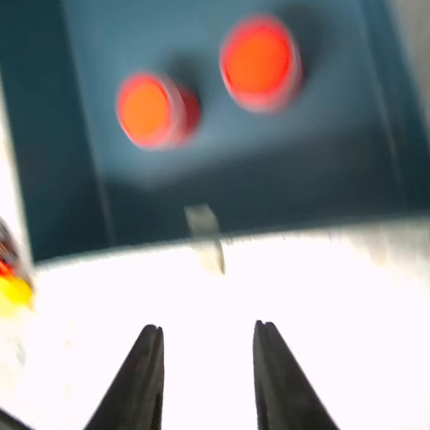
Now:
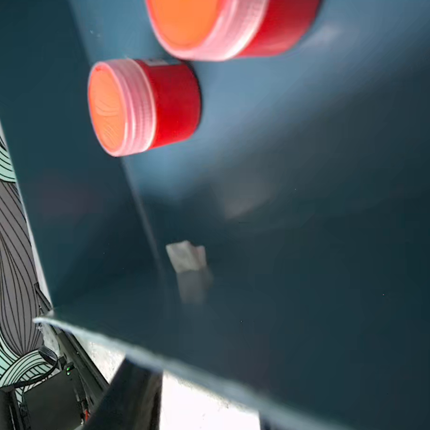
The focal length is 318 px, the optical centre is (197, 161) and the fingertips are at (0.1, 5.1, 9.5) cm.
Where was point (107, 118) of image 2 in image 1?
[141, 113]
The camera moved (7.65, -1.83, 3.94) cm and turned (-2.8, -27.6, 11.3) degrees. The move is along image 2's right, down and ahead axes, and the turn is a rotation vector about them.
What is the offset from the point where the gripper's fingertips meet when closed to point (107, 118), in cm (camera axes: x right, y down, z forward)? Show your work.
In image 1: (141, 113)
Lens distortion: small
Corrected for the turn = (141, 113) rotated by (2.8, 27.6, -11.3) degrees = (287, 92)
Disparity in x = 287 − 107 = 180 px
Pixels from centre = 287 − 197 = 90 px
Depth = (focal length × move right − pixels from centre × move ahead) / disparity = (318 × 7.65 − 90 × 3.94) / 180 = (2432.7 − 354.6) / 180 = 2078.1 / 180 = 11.5 cm
Right of the camera = (x − centre x) × depth / focal length = (107 − 197) × 11.5 / 318 = -3.3 cm
Down from the camera = (y − centre y) × depth / focal length = (118 − 161) × 11.5 / 318 = -1.6 cm
Offset = (right, down, depth) − fingertips = (-3.3, -1.6, 11.5) − (0.1, 5.1, 9.5) = (-3.4, -6.7, 2.0) cm
Between the fingers? no
